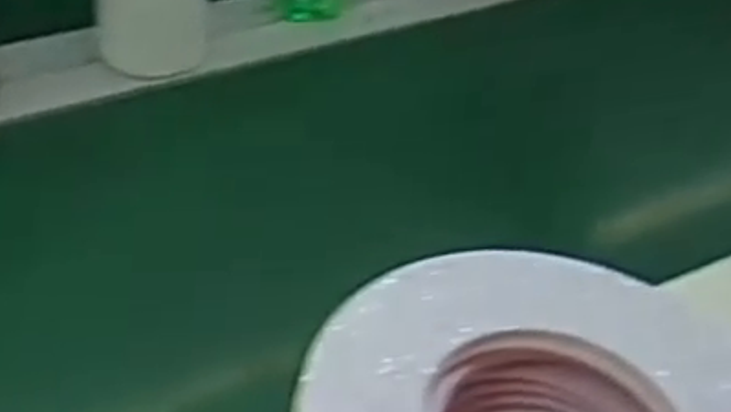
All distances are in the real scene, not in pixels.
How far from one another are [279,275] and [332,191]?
8.0 centimetres

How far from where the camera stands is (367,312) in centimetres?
52.4

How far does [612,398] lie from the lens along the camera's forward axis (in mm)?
528

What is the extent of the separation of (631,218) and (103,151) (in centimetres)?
42.5

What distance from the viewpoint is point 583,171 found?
90.5 cm

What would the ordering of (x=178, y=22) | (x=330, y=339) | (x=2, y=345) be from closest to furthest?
(x=330, y=339)
(x=178, y=22)
(x=2, y=345)

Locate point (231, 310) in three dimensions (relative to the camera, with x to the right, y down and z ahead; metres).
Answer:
(-0.107, 0.084, 0.990)

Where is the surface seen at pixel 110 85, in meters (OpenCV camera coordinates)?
(-0.174, -0.082, 0.830)

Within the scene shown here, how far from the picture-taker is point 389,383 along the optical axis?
19.63 inches

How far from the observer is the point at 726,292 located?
0.802 metres

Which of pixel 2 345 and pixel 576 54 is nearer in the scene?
pixel 576 54

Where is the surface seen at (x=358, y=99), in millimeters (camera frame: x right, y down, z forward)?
(-6, -84, 966)

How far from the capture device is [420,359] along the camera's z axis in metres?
0.507

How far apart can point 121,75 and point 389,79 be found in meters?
0.223

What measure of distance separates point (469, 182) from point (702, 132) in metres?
0.172

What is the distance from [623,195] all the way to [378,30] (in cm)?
22.6

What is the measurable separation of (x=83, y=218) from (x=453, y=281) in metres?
0.524

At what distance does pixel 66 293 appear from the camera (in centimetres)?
101.0

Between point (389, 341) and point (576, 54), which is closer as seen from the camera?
point (389, 341)

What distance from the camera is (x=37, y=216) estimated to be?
3.312 feet

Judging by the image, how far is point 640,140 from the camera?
0.892 metres

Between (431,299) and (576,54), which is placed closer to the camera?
(431,299)

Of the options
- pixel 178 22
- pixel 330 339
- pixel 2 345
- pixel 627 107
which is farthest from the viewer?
pixel 2 345
